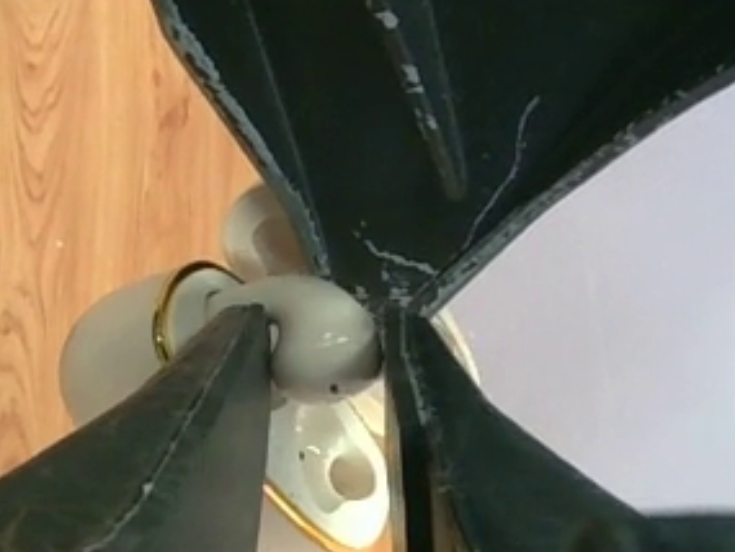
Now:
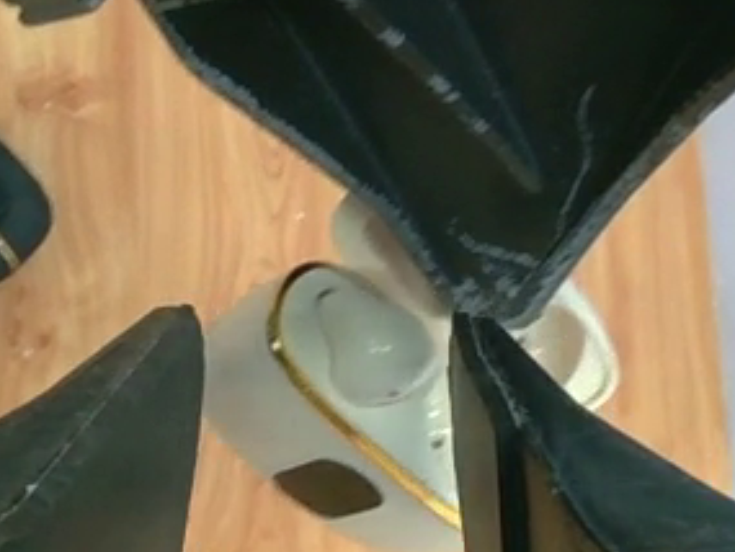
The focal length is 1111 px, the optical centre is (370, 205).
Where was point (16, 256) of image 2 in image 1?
out of view
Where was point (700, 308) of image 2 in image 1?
hidden
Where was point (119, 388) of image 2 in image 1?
on the gripper
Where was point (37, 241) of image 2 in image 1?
out of view
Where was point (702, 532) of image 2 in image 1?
on the gripper
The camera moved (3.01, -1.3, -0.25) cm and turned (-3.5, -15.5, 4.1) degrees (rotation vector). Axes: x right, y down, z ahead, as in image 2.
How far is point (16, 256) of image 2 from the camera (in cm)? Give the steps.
In image 1: out of view, so can't triangulate
Estimated depth ≈ 37.8 cm
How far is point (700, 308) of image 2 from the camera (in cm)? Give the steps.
In image 1: hidden, so can't triangulate
Estimated depth ≈ 65.9 cm
